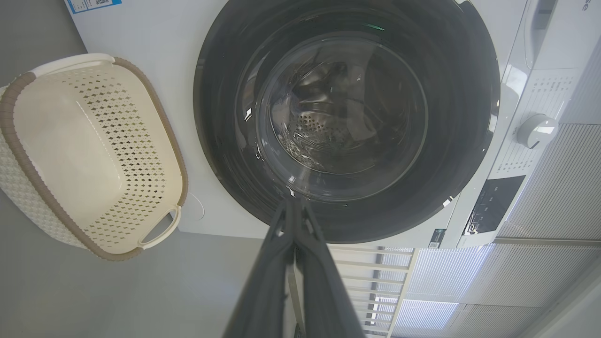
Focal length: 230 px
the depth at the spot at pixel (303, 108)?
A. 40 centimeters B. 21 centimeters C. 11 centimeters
A.
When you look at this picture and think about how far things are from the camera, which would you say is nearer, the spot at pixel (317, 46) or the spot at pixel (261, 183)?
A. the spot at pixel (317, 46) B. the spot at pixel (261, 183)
A.
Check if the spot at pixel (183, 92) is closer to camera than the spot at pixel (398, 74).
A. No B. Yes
A.
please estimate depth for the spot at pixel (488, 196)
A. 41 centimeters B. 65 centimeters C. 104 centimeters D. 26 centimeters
A.
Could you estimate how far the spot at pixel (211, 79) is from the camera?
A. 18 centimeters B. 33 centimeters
B.
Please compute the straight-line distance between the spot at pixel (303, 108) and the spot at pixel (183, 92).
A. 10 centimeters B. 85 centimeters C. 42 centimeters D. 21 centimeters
D.
